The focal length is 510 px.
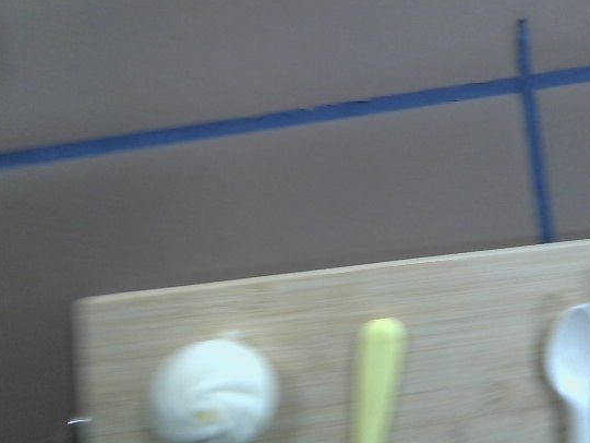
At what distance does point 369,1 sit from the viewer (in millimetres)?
316

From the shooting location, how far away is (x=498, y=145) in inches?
12.36

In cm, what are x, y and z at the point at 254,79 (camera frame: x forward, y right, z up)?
(31.3, -2.4, 8.7)

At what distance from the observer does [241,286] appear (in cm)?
29.2

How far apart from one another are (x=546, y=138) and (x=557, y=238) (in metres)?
0.063

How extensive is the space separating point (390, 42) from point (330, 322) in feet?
0.574

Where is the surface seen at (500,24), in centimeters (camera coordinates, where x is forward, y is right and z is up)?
(31.6, 12.8, 12.3)

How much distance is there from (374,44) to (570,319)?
8.00 inches

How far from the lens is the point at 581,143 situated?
1.034 feet

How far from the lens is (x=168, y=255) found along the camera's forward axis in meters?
0.308

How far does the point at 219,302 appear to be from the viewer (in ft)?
0.954

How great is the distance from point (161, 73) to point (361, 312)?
7.34 inches

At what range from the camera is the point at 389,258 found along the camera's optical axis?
0.308m

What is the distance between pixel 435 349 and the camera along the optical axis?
291 millimetres

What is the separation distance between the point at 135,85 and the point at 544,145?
255 mm

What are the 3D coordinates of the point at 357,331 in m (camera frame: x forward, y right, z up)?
(0.291, 0.036, -0.063)

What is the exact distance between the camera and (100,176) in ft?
1.017

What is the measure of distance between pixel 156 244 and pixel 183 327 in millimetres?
54
